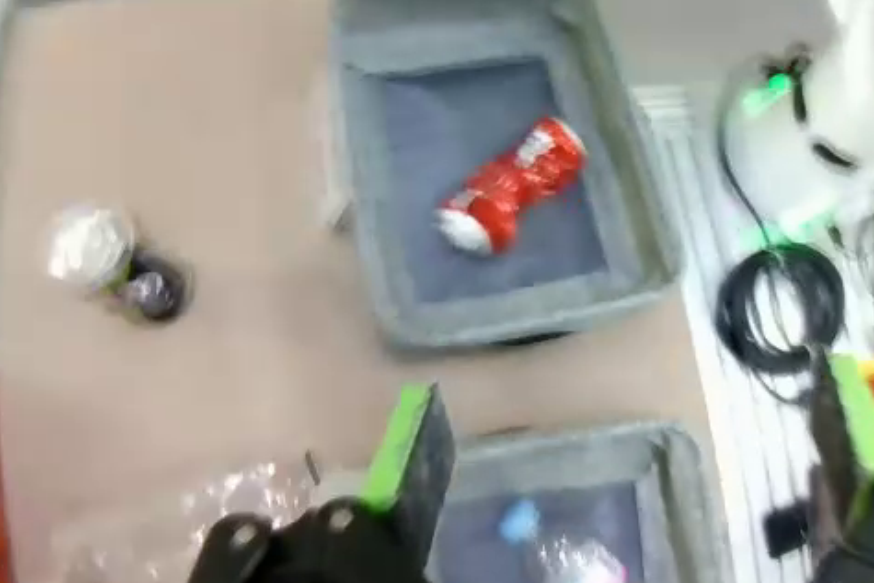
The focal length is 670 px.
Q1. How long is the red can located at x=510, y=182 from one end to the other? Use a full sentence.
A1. The actual length of the red can located at x=510, y=182 is close to 12.6 centimeters.

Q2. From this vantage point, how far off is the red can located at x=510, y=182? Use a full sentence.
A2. From where the picture was taken, the red can located at x=510, y=182 is about 51.0 centimeters away.

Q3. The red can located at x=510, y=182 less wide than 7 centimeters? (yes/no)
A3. yes

